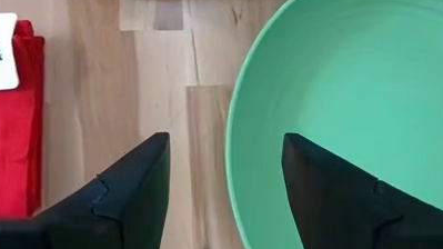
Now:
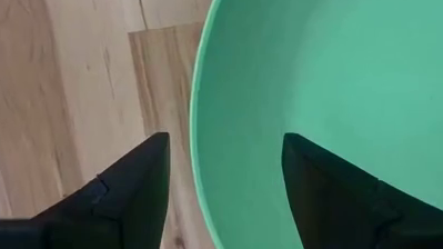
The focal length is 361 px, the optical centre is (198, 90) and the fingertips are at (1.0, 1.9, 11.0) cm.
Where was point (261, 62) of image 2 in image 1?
[274, 112]
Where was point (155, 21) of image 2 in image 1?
[205, 81]
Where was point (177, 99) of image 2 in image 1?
[215, 134]
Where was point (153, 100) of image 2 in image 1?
[198, 133]
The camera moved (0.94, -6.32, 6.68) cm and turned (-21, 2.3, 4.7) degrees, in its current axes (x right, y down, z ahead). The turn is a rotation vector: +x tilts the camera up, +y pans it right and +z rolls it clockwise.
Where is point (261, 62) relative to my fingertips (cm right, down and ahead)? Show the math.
Match in image 1: (274, 112)
Lens distortion: small
Corrected for the turn = (274, 112) rotated by (21, -2.3, -4.7) degrees = (258, -30)
Disparity in y = -30 - 62 = -92 px
Pixels from centre = -30 - 90 = -120 px
Depth = (focal length * move down - pixels from centre * move ahead) / disparity = (361 * (-6.32) - (-120) * 6.68) / (-92) = (-2281.52 - (-801.6)) / (-92) = -1479.92 / (-92) = 16.1 cm
Right of the camera = (x - centre x) * depth / focal length = (261 - 198) * 16.1 / 361 = 2.8 cm
Down from the camera = (y - centre y) * depth / focal length = (62 - 90) * 16.1 / 361 = -1.2 cm
From the fingertips = (right, down, depth) - fingertips = (2.8, -1.2, 16.1) - (1.0, 1.9, 11.0) = (1.8, -3.1, 5.1) cm
Would closing now pinch that exact spot? no
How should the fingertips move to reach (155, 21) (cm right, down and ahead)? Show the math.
Match in image 1: (205, 81)
Lens distortion: small
Corrected for the turn = (205, 81) rotated by (21, -2.3, -4.7) degrees = (184, -59)
Disparity in y = -59 - 21 = -80 px
Pixels from centre = -59 - 90 = -149 px
Depth = (focal length * move down - pixels from centre * move ahead) / disparity = (361 * (-6.32) - (-149) * 6.68) / (-80) = (-2281.52 - (-995.32)) / (-80) = -1286.2 / (-80) = 16.1 cm
Right of the camera = (x - centre x) * depth / focal length = (155 - 198) * 16.1 / 361 = -1.9 cm
Down from the camera = (y - centre y) * depth / focal length = (21 - 90) * 16.1 / 361 = -3.1 cm
From the fingertips = (right, down, depth) - fingertips = (-1.9, -3.1, 16.1) - (1.0, 1.9, 11.0) = (-2.9, -5.0, 5.1) cm
Would closing now pinch that exact spot? no
